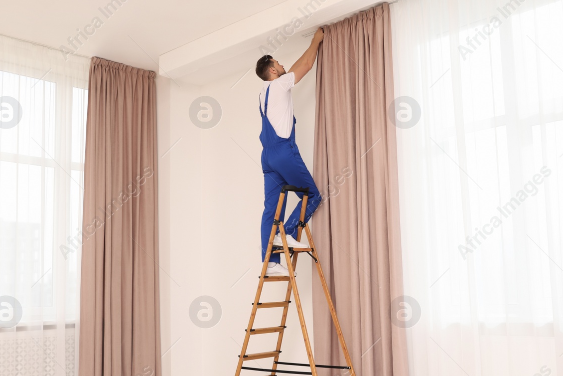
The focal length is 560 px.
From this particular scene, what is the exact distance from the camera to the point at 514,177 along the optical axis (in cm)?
300

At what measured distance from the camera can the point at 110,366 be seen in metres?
4.31

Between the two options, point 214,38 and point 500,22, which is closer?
point 500,22

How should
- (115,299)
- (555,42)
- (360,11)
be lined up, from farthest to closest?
1. (115,299)
2. (360,11)
3. (555,42)

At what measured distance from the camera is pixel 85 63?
472cm

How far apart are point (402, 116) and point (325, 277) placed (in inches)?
45.7

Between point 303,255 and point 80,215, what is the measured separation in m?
1.83

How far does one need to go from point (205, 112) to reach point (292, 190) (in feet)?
6.12

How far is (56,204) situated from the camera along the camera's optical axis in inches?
171

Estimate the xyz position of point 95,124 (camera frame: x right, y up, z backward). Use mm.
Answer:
(-1497, 509, -4600)

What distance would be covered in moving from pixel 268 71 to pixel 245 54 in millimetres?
731

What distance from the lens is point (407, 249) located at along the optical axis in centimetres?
338

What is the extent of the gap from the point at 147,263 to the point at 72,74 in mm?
1642

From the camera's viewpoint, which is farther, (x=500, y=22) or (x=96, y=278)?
(x=96, y=278)

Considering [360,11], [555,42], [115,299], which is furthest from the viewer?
[115,299]

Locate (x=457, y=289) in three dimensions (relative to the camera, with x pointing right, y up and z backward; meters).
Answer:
(1.02, -0.59, -3.16)

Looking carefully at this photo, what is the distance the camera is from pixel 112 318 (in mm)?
4380

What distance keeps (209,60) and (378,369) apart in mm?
2668

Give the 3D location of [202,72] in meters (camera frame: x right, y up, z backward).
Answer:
(-0.67, 0.97, -4.78)

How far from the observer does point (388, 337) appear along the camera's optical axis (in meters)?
3.33

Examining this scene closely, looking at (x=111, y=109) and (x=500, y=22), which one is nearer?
(x=500, y=22)

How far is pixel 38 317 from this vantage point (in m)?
4.12

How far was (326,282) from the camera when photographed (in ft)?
11.5
